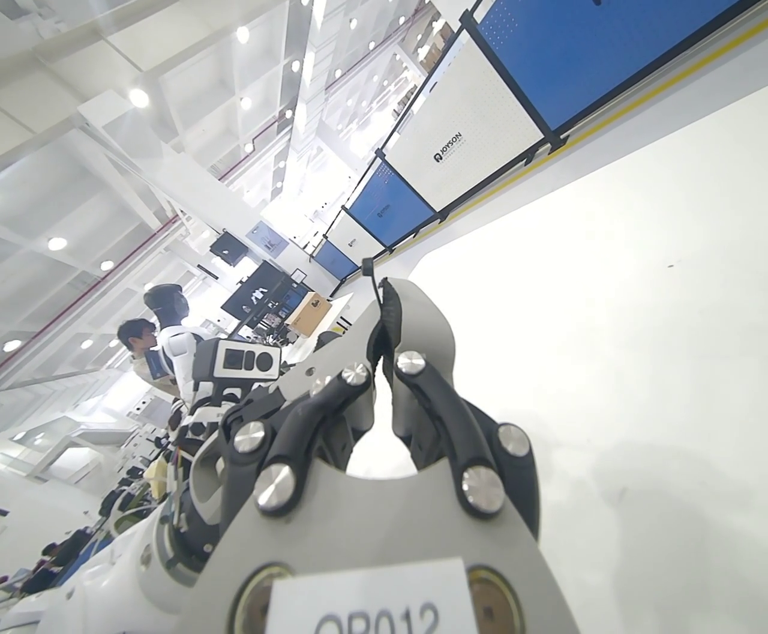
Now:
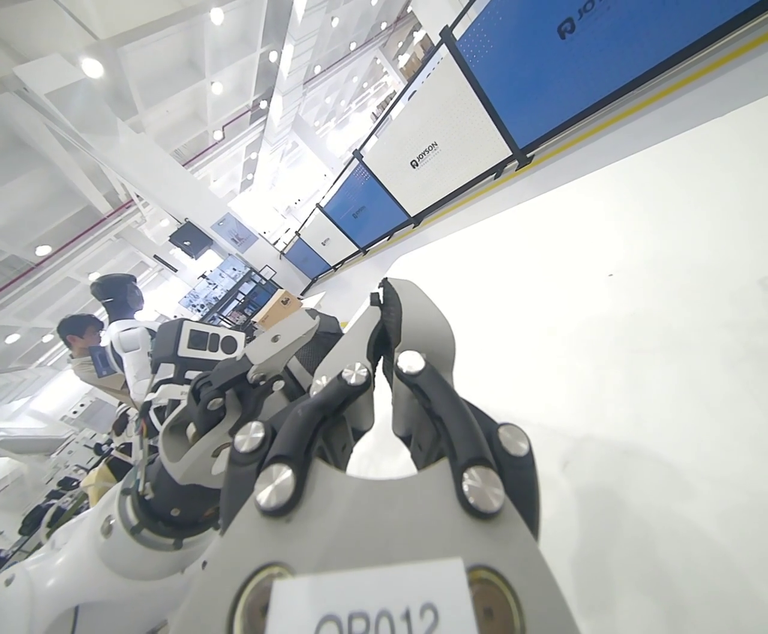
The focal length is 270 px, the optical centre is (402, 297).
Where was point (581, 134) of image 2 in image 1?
[620, 108]
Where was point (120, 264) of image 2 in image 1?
[170, 274]
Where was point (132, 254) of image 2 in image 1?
[180, 264]
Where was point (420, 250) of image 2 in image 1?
[445, 247]
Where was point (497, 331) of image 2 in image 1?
[531, 333]
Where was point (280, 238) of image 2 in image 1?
[309, 242]
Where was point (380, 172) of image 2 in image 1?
[403, 168]
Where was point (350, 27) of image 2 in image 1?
[368, 26]
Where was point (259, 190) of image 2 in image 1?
[288, 196]
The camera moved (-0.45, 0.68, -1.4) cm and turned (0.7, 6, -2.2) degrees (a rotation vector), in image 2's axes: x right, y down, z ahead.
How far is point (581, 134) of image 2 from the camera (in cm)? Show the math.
In image 1: (620, 108)
Lens distortion: small
Corrected for the turn = (620, 108) rotated by (-0.7, -6, 2.2) degrees = (582, 134)
Parallax in x = 582 - 581 = 1 px, too small to triangulate
Depth by eye ~ 176.1 cm
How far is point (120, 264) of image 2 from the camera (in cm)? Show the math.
In image 1: (170, 274)
Lens distortion: small
Corrected for the turn = (170, 274) rotated by (-0.7, -6, 2.2) degrees = (117, 265)
Parallax in x = 117 - 120 = -3 px, too small to triangulate
Depth by eye ~ 424.7 cm
